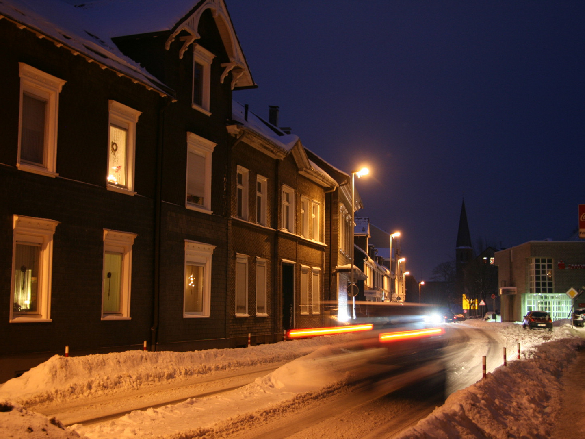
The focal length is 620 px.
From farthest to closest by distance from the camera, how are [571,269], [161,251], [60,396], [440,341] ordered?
[571,269] > [440,341] > [161,251] > [60,396]

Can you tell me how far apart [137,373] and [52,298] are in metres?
3.28

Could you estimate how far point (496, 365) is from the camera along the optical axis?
19.0m

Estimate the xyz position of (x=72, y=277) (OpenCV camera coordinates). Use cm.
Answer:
(-574, 150, 1617)

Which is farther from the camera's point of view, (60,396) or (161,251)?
(161,251)

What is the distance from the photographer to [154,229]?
19.6 meters

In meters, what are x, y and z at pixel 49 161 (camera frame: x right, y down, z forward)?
(-6.14, -1.45, 15.66)

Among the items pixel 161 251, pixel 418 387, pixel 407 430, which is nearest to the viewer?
pixel 407 430

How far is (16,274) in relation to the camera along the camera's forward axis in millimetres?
14740

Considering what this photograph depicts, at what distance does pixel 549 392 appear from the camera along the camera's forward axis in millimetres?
14162

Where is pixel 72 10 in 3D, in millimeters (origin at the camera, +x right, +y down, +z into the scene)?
(-6912, -6580, 19508)

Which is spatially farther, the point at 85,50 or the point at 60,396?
the point at 85,50

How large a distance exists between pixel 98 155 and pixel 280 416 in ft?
33.0

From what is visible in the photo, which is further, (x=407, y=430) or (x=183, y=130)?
(x=183, y=130)

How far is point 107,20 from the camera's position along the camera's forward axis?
69.7 ft

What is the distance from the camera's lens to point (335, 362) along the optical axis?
15.8 meters

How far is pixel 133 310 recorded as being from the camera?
18.4 m

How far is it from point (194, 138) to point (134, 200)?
4.03m

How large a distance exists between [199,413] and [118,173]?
32.7ft

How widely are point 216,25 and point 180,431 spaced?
18.2m

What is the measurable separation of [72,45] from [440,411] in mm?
12558

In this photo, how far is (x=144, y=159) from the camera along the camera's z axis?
19.2 metres

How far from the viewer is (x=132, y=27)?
2051cm
